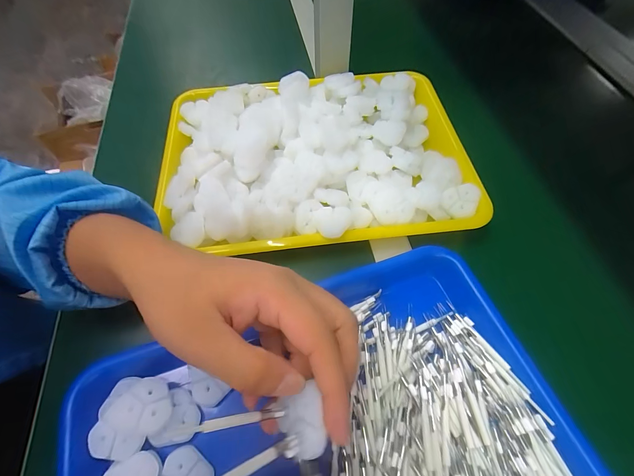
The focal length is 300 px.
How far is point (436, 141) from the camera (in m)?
0.31
